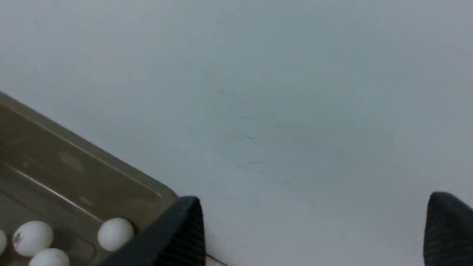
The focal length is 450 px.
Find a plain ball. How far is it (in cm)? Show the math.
Location: (34, 233)
Edge pixels: (24, 223), (39, 251)
Span in pixels = √((39 − 24)² + (251 − 223)²) = 32 px
Real span ≈ 3.5 cm
Depth = focal length × real span ÷ span in pixels = 450 × 3.5 ÷ 32 = 49.2 cm
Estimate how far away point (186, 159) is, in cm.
47.3
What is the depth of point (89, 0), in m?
0.39
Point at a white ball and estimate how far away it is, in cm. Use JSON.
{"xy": [115, 233], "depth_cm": 52.3}
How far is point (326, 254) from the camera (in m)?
0.47
